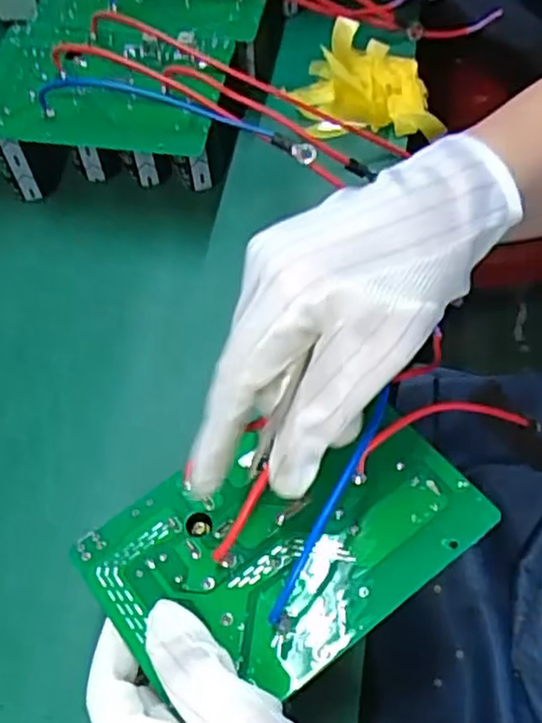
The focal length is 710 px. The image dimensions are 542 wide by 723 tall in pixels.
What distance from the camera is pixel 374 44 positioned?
0.55 m

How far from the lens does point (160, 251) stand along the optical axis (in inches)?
18.95

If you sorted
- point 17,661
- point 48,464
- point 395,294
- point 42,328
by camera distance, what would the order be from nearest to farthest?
point 395,294 < point 17,661 < point 48,464 < point 42,328

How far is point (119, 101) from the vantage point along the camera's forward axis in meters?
0.46

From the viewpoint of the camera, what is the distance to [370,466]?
323 millimetres

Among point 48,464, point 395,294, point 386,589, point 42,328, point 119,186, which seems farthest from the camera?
point 119,186

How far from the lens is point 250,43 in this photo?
0.51m

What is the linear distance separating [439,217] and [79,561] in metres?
0.21

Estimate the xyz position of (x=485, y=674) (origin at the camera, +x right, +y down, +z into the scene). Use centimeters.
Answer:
(12.1, 17.6, 38.5)

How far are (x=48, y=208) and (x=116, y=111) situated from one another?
8.3cm

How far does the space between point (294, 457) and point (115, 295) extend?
229mm

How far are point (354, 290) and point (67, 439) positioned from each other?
22.1cm

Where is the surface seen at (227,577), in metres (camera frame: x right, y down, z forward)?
(-0.019, 0.094, 0.302)

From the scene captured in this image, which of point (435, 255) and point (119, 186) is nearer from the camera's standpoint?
point (435, 255)

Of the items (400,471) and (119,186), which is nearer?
(400,471)

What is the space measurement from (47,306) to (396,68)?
308 mm

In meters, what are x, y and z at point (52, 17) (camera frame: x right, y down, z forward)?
(-0.149, -0.233, 0.513)

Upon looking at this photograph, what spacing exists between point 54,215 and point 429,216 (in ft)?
1.01

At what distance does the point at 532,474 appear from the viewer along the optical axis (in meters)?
0.45

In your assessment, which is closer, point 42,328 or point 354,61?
point 42,328

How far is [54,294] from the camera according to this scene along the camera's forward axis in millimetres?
460

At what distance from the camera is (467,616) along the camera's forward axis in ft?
1.31

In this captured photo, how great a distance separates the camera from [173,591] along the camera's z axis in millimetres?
300
